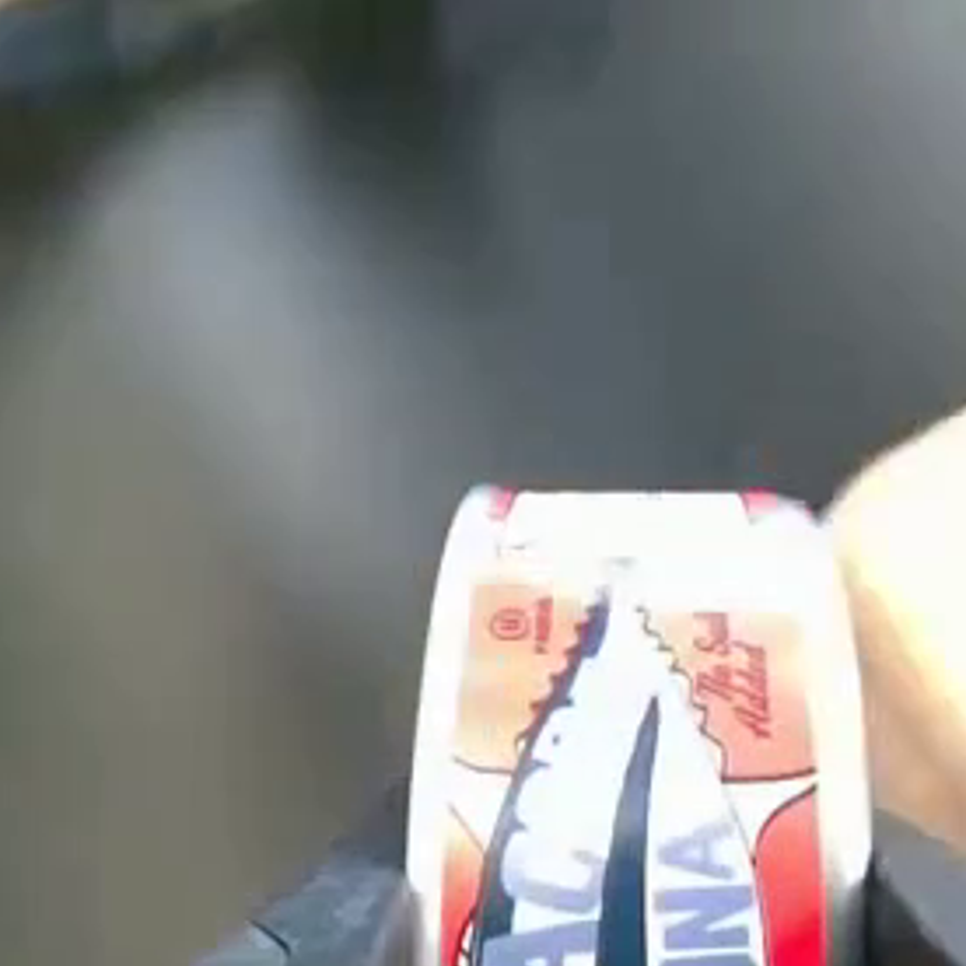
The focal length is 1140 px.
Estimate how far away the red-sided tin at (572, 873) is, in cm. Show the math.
Real size: about 3.3 cm
Endpoints: (411, 873), (862, 873)
Apparent size = 862 - 411 = 451 px
Depth = focal length * real size / apparent size = 1140 * 3.3 / 451 = 8.3 cm
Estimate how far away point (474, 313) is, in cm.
37.5
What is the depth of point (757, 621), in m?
0.09
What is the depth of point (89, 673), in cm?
35.0
